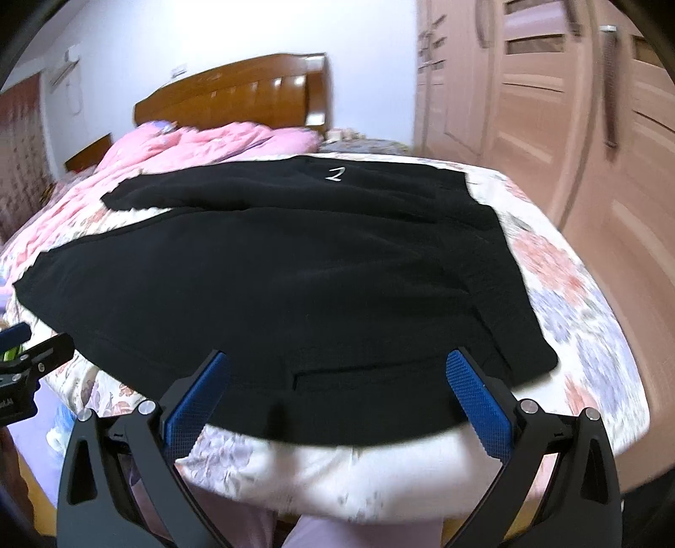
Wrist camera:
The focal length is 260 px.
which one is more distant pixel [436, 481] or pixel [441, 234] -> pixel [441, 234]
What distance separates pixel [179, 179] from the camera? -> around 40.7 cm
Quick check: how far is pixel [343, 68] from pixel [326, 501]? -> around 202.9 cm
